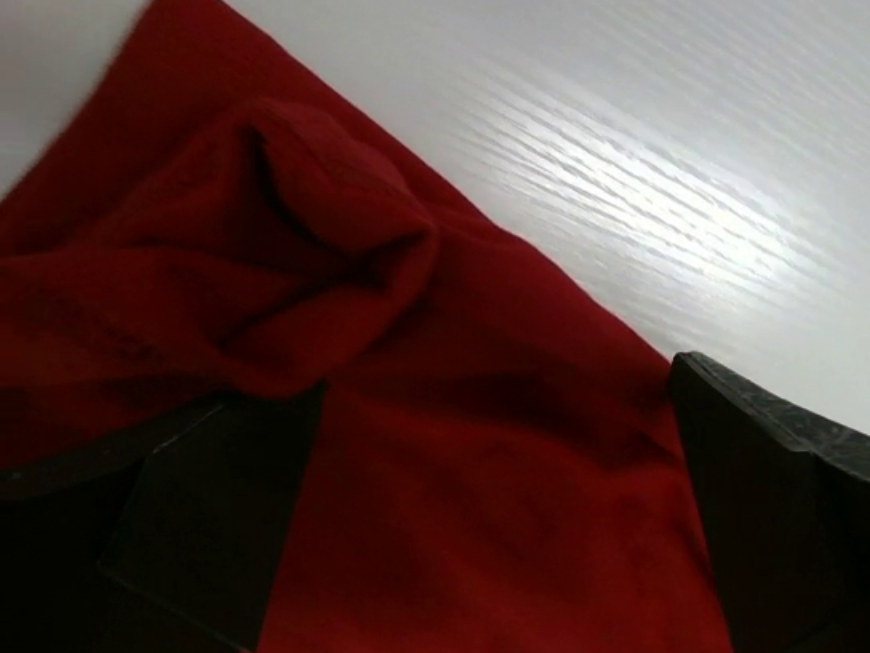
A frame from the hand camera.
I need to move sideways to line up with the dark red cloth at x=221, y=229, and the move is 5.2 cm left.
